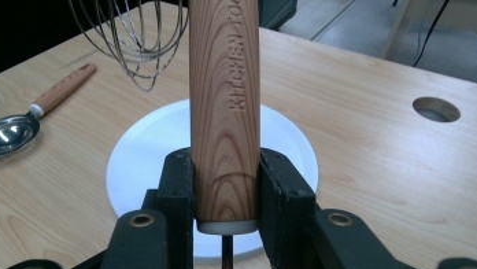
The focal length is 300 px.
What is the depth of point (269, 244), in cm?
8.6
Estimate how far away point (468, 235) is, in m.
0.245
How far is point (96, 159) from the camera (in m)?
0.323
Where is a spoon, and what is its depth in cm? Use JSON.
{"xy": [7, 133], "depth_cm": 34.1}
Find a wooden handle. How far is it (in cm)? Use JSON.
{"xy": [224, 19], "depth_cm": 9.3}
